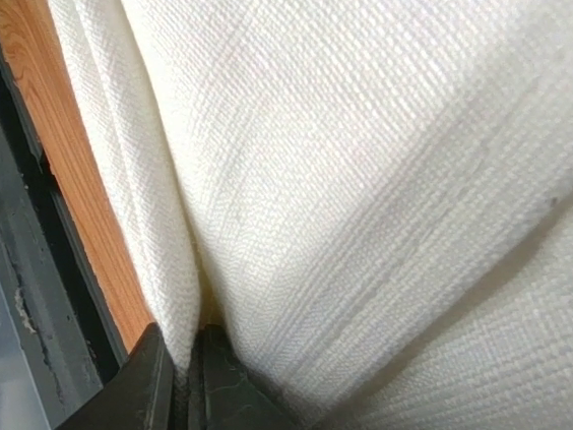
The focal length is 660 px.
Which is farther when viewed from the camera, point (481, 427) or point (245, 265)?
point (245, 265)

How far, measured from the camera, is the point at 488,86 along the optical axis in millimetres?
78

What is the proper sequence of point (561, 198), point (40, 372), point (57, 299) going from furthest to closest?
point (40, 372) → point (57, 299) → point (561, 198)

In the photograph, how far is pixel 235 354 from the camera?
124 millimetres

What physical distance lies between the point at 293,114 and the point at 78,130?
0.130 m

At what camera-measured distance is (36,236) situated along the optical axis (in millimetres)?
291

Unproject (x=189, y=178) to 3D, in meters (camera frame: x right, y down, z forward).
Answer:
(-0.018, -0.007, 0.122)

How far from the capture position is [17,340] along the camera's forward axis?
14.82 inches

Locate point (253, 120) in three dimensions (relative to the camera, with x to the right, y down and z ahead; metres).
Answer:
(-0.006, -0.015, 0.108)

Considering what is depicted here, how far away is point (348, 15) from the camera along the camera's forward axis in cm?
9.2

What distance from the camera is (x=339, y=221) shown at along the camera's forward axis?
3.82 inches

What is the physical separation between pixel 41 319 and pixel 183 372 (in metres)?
0.230

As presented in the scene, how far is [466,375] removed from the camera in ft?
0.300

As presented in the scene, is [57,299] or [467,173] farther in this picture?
[57,299]

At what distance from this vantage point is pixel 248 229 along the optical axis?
0.372 feet

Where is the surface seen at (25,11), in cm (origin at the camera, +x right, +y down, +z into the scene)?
(-9.5, -7.5, 23.3)

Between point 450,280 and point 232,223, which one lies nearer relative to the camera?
point 450,280

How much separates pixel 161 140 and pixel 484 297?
67mm

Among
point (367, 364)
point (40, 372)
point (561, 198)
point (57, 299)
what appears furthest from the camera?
point (40, 372)

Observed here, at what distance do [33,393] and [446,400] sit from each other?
0.333m

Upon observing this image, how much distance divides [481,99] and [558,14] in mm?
11

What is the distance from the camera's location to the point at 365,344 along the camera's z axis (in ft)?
0.328

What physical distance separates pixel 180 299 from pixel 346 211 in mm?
43
